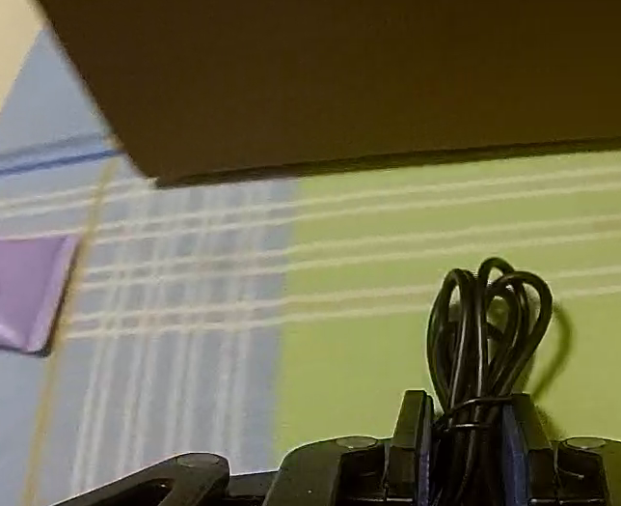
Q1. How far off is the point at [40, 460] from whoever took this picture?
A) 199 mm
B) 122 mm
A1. A)

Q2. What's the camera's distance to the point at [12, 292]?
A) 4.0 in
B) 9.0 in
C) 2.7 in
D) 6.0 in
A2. B)

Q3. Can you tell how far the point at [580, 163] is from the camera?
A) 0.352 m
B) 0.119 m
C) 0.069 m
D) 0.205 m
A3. D)

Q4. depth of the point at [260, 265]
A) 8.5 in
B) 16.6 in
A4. A)

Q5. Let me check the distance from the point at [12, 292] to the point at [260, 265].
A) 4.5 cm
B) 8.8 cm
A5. B)

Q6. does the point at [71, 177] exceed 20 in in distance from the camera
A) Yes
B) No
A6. B)

